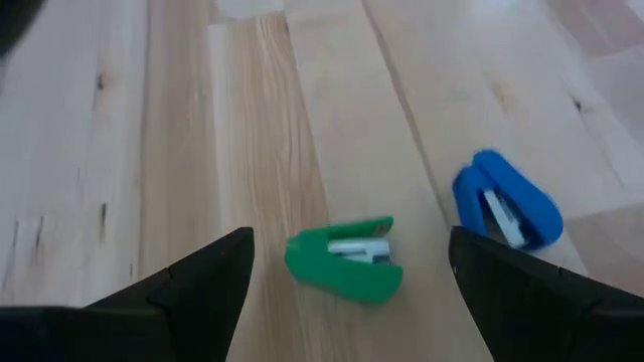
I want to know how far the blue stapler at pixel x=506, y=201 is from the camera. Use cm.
Approximately 11.4 cm.
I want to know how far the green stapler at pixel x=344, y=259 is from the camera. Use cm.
Approximately 10.8 cm.
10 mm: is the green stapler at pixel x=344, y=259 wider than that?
Yes.
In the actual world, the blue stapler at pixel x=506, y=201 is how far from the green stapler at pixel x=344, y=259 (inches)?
Approximately 2.4 in.
